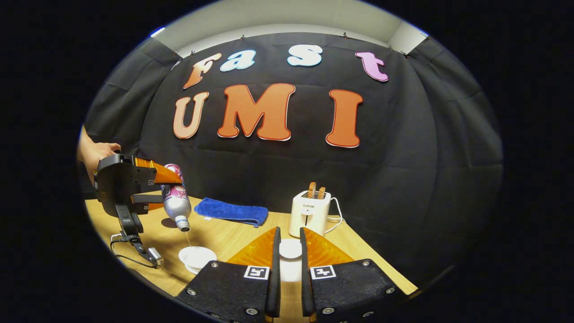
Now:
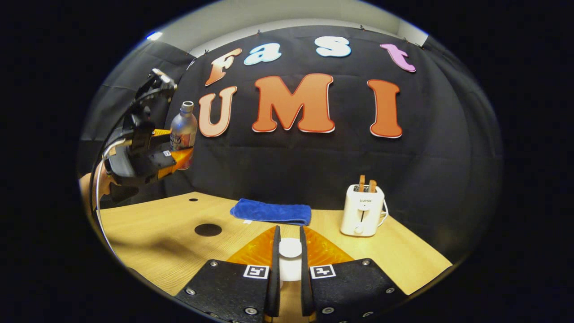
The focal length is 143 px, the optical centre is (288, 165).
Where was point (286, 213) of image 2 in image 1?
[243, 213]
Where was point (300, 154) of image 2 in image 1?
[257, 160]
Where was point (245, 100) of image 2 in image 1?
[215, 106]
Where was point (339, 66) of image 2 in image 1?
[305, 76]
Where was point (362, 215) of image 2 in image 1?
[306, 219]
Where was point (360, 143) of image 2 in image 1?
[316, 151]
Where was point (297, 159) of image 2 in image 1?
[254, 164]
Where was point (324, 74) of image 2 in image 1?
[288, 84]
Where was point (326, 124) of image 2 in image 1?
[283, 133]
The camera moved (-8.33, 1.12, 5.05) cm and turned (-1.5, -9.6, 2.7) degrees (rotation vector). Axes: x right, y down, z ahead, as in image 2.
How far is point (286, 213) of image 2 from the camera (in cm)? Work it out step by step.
Match in image 1: (243, 213)
Lens distortion: too large to triangulate
Depth by eye ≈ 54.4 cm
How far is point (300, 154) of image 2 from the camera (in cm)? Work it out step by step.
Match in image 1: (257, 160)
Lens distortion: small
Without the rotation = (257, 160) rotated by (1.5, 9.6, -2.7) degrees = (281, 157)
Shift in x = 281 − 300 = -19 px
Pixels from centre = 281 − 288 = -7 px
Depth = (focal length × move right − pixels from centre × move ahead) ÷ shift = (143 × (-8.33) − (-7) × 5.05) ÷ (-19) = (-1191.19 − (-35.35)) ÷ (-19) = -1155.84 ÷ (-19) = 60.8 cm
